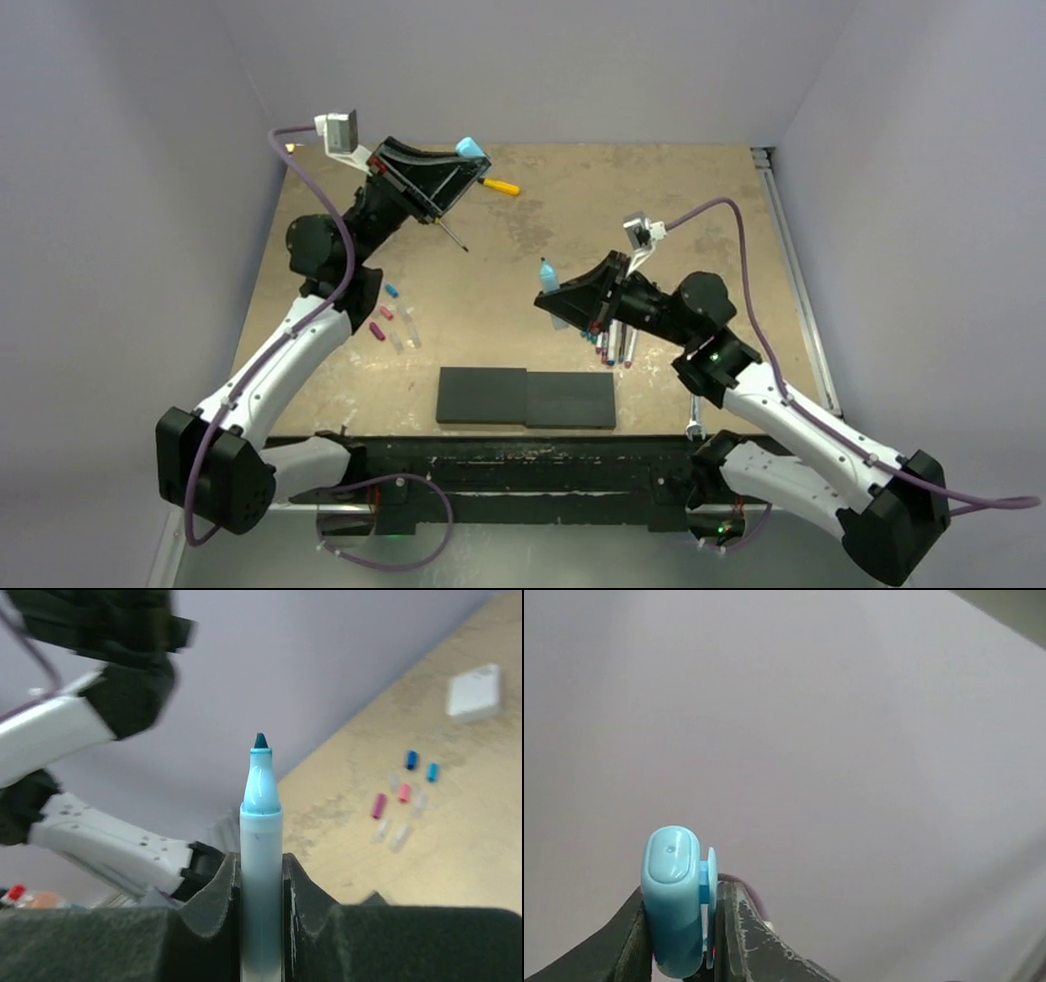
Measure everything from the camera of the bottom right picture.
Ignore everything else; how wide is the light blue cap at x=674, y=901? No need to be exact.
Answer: The light blue cap at x=674, y=901 is approximately 2 cm in width.
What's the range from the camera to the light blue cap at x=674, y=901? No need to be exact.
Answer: The range from the camera to the light blue cap at x=674, y=901 is 11 cm.
